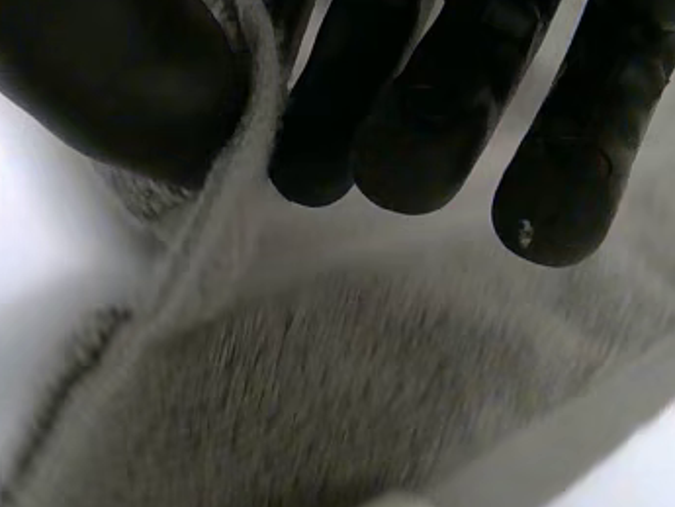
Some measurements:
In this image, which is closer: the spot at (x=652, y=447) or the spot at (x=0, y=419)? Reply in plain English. From the camera's viewpoint, the closer of the spot at (x=652, y=447) and the spot at (x=0, y=419) is the spot at (x=0, y=419).
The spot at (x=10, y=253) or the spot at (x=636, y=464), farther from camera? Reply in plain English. Of the spot at (x=10, y=253) and the spot at (x=636, y=464), the one farther from the camera is the spot at (x=636, y=464).
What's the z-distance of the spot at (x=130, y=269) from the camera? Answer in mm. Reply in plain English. From the lens, the spot at (x=130, y=269) is about 171 millimeters away.
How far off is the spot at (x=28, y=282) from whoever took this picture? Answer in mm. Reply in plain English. The spot at (x=28, y=282) sits 159 millimeters from the camera.
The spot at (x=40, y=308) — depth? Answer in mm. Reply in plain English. In camera coordinates, the spot at (x=40, y=308) has a depth of 157 millimeters.
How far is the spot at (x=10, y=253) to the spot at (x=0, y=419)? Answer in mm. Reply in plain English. A straight line from the spot at (x=10, y=253) to the spot at (x=0, y=419) would be 38 millimeters long.
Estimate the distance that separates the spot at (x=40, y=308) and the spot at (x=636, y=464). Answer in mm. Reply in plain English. Measured in 3D, the distance from the spot at (x=40, y=308) to the spot at (x=636, y=464) is 155 millimeters.
